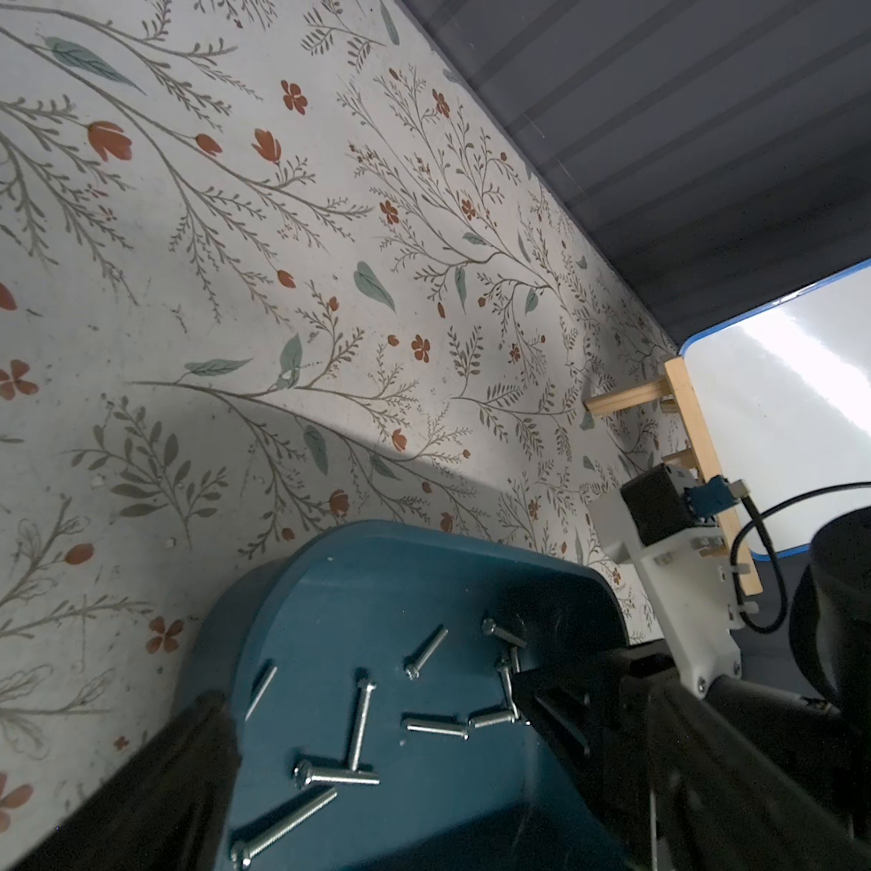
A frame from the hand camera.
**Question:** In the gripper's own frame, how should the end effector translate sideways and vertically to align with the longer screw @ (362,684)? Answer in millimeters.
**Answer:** In the gripper's frame, pointing the fingers straight at the longer screw @ (362,684) calls for a shift of 32 mm left and 102 mm down.

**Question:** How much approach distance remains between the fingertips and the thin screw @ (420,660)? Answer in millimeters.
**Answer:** Only counting the approach direction, the thin screw @ (420,660) is forward of the fingertip plane by 107 mm.

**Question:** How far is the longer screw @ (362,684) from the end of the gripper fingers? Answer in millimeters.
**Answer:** Measured at the fingertips, my distance to the longer screw @ (362,684) is 137 mm.

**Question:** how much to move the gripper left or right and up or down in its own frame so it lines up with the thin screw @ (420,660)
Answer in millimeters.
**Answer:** To center the thin screw @ (420,660) on the tool axis, the gripper moves 7 mm left and 115 mm down.

